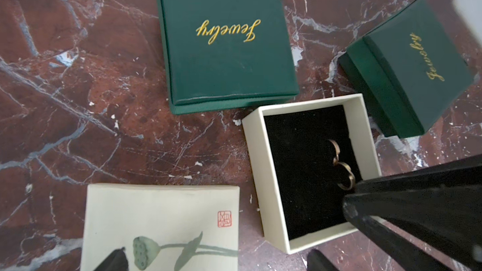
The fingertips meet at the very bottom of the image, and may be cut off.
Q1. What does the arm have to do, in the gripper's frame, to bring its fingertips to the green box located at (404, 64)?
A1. right by 14.5 cm; up by 5.5 cm; forward by 11.7 cm

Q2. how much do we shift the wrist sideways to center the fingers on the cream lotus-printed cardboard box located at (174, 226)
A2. left by 2.5 cm

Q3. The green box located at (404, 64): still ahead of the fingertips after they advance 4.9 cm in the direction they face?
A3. yes

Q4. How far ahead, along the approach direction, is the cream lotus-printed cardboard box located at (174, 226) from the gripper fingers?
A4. 3.1 cm

